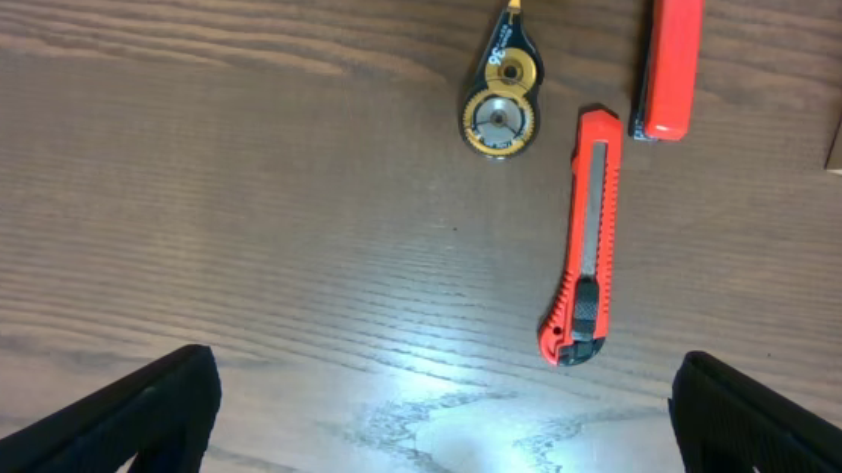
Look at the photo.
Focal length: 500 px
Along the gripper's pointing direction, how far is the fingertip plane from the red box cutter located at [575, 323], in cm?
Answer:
Roughly 15.2 centimeters.
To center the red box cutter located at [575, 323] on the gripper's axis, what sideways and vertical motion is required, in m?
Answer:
To line the gripper up with the red box cutter located at [575, 323] in its own frame, it should move 0.077 meters to the right and 0.115 meters down.
